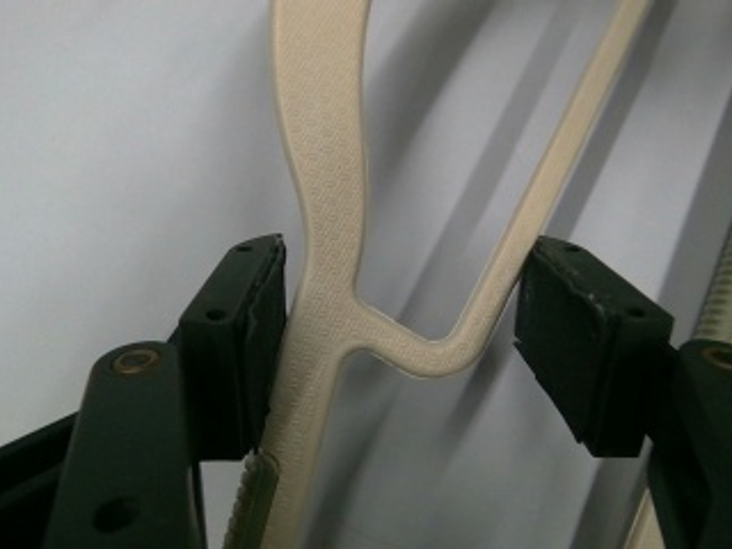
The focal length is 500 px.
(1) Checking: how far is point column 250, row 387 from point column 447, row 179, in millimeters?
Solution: 76 millimeters
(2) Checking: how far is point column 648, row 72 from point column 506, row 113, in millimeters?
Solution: 45 millimeters
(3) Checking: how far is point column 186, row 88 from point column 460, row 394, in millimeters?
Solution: 103 millimeters
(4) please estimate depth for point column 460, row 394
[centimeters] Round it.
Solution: 11 centimeters
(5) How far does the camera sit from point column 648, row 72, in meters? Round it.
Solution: 0.14 meters
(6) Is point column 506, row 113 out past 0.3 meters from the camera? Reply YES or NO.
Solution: NO
